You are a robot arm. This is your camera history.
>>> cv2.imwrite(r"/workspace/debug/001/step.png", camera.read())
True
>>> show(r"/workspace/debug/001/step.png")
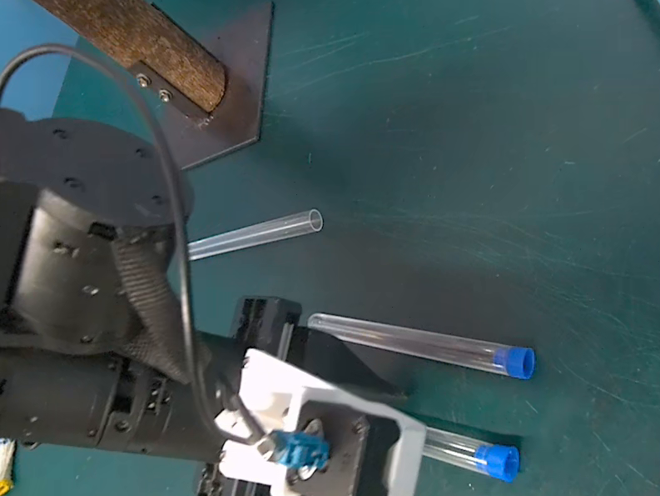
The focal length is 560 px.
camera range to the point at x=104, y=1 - 474 mm.
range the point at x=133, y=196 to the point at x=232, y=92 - 373 mm.
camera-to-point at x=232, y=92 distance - 550 mm.
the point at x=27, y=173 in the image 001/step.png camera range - 184 mm.
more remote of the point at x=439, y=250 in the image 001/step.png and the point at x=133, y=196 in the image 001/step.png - The point at x=439, y=250 in the image 001/step.png.
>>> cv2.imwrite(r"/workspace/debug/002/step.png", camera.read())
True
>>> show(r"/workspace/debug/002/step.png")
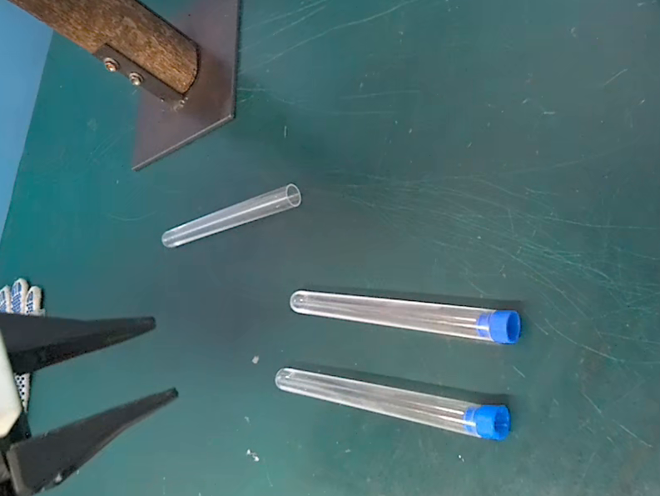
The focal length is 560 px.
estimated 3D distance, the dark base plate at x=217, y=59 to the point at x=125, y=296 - 214 mm.
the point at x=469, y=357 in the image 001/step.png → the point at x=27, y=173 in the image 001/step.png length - 227 mm.
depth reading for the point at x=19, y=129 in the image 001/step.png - 195 mm.
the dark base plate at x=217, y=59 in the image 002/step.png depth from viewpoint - 528 mm.
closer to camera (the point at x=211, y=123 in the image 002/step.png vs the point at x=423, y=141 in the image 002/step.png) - The point at x=423, y=141 in the image 002/step.png.
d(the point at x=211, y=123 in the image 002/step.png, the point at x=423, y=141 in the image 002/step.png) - 222 mm.
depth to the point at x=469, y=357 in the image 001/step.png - 310 mm.
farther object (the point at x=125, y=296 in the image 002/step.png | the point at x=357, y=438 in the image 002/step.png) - The point at x=125, y=296 in the image 002/step.png.
